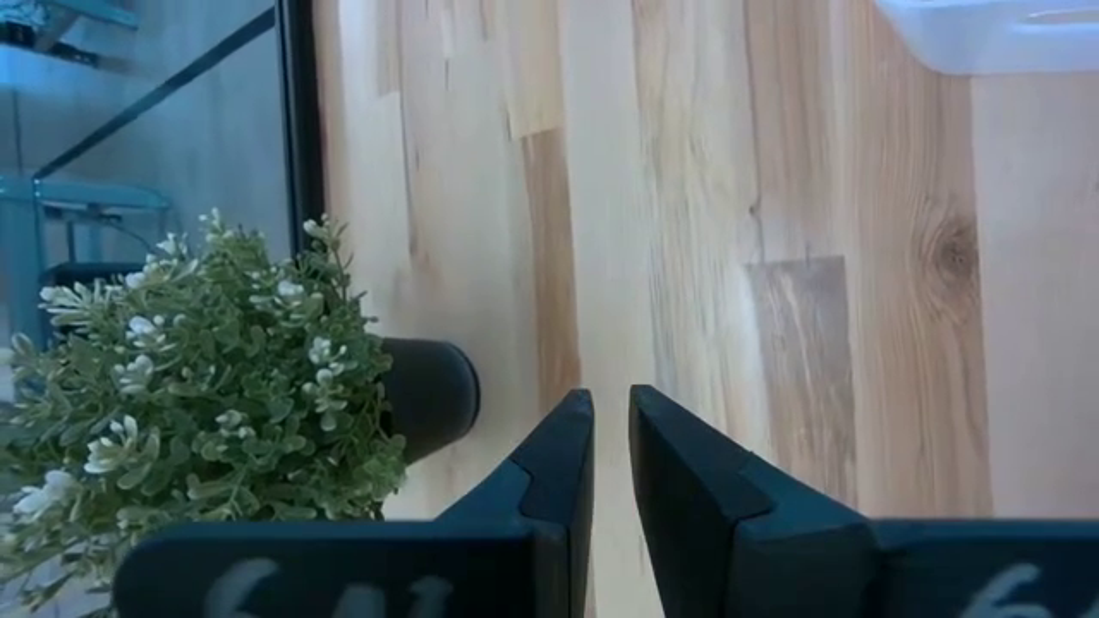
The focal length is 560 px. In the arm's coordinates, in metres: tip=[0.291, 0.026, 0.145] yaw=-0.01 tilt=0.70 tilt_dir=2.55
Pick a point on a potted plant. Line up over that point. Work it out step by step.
Potted plant: pixel (218, 402)
Where the gripper would land: (792, 362)
Error right in the image: about -0.161 m
Error up in the image: about -0.011 m
Image right, in the arm's axes = (cos(yaw), sin(yaw)) = (cos(-0.01), sin(-0.01)) = (1.000, -0.010)
Image up, in the arm's axes = (-sin(yaw), cos(yaw)) = (0.010, 1.000)
Move = error right * image right + error up * image up = -0.161 * (1.000, -0.010) + (-0.011) * (0.010, 1.000) = (-0.161, -0.009) m
Target = tip + move = (0.291, 0.026) + (-0.161, -0.009) = (0.130, 0.017) m
Distance to move = sqrt((-0.161)^2 + (-0.009)^2) = 0.161 m
Lined up to begin with (within 0.02 m)? 0.161 >= 0.02, so no
